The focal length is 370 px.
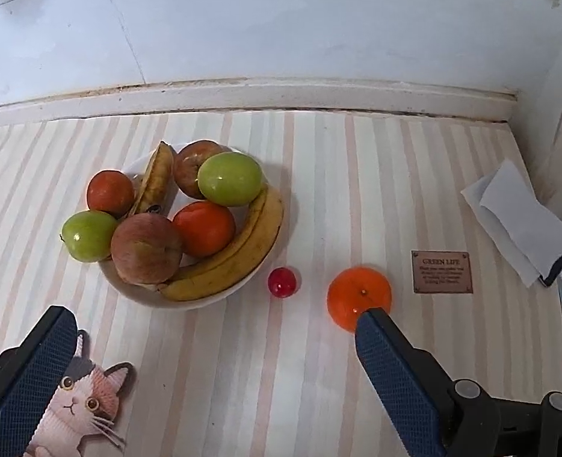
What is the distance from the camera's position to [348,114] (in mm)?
498

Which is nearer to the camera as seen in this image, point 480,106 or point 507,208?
point 507,208

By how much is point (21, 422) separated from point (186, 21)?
0.444 meters

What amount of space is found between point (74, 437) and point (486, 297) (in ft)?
1.552

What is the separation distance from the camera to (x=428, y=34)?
39.2 cm

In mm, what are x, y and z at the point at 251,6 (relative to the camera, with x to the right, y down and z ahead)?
(-25, -252, 373)

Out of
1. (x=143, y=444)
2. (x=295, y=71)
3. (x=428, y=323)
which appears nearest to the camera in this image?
(x=143, y=444)

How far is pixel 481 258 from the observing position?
0.397 m

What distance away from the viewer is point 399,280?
0.389 m

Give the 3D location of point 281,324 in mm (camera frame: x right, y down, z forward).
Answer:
(2, 96, 371)

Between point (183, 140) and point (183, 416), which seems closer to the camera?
point (183, 416)

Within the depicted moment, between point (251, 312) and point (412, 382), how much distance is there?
0.304 meters

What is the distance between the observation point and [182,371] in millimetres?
348

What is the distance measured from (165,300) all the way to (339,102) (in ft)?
1.119

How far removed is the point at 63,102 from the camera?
48.9cm

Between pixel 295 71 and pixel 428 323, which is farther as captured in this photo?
pixel 295 71

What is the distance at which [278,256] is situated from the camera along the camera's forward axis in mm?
405

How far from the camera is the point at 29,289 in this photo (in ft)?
1.266

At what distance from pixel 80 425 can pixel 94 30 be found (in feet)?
1.566

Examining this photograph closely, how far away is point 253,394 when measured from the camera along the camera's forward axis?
338 millimetres

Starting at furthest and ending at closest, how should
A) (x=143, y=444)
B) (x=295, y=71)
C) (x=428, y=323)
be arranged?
(x=295, y=71)
(x=428, y=323)
(x=143, y=444)

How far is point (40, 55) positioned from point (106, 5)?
0.490 ft

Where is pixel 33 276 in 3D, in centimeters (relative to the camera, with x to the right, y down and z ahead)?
(-30.8, 6.6, 39.5)
